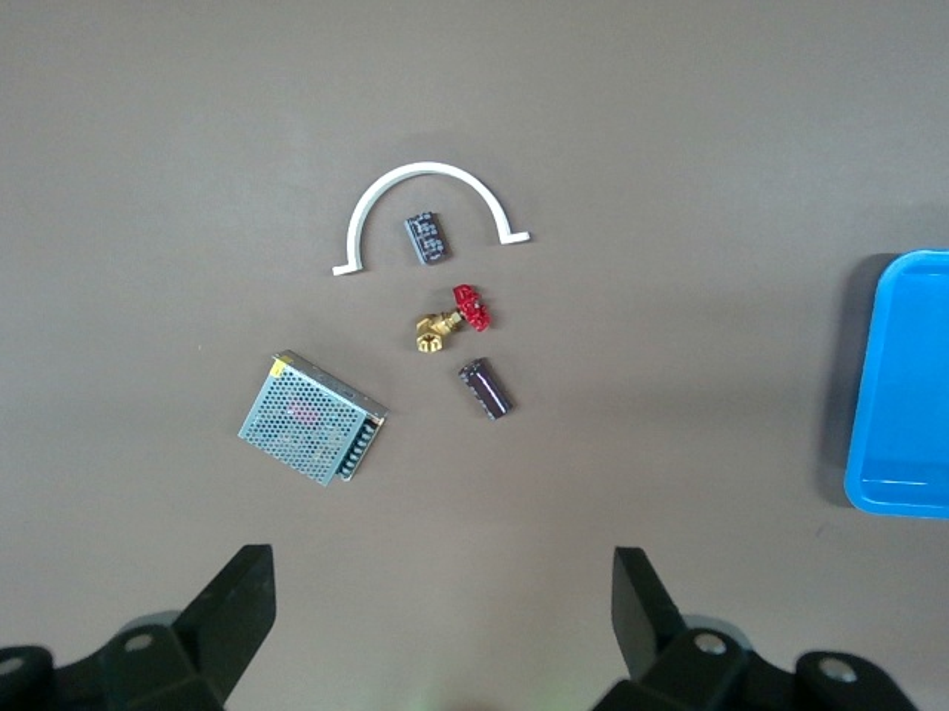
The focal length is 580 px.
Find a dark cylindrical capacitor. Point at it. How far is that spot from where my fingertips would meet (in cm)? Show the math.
Where the fingertips would meet: at (443, 578), depth ≈ 16.4 cm
Dark cylindrical capacitor: at (487, 388), depth ≈ 59.4 cm
Ahead = object depth - fingertip depth = 59.4 - 16.4 = 43.0 cm
Right of the fingertips ≈ 1.8 cm
Down from the fingertips ≈ -3.5 cm
Total distance = √(ahead² + right² + down²) = √(43.0² + 1.8² + (-3.5)²) = 43.2 cm
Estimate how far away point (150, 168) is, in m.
0.599
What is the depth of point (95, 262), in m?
0.624
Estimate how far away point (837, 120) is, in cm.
53.7
